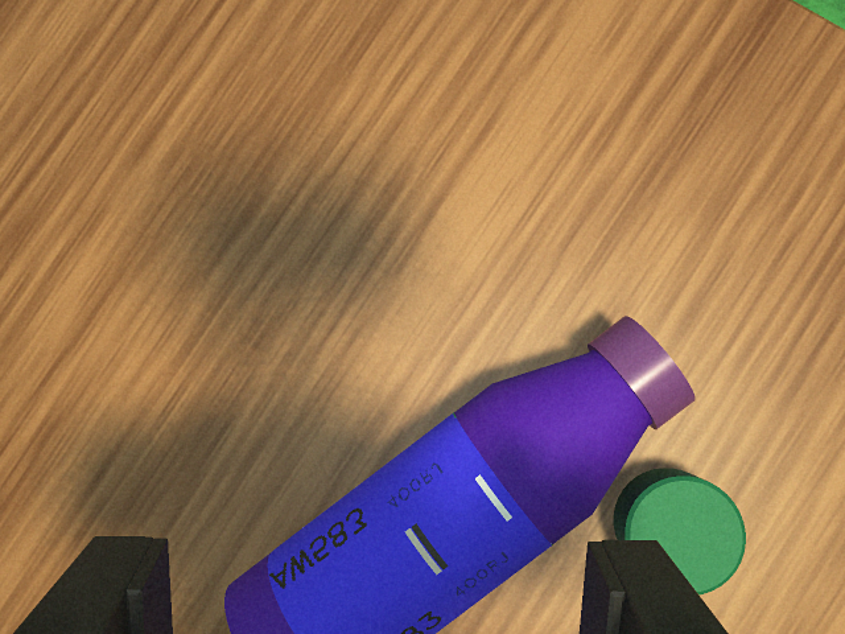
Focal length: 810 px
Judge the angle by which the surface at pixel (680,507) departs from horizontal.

approximately 0°

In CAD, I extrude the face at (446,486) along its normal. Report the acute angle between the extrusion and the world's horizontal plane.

approximately 68°

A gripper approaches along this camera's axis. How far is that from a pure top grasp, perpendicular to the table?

approximately 7°

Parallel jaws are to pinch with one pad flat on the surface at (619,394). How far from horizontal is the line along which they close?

approximately 72°

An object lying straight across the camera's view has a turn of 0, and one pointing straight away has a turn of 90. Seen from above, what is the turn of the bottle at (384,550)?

approximately 37°

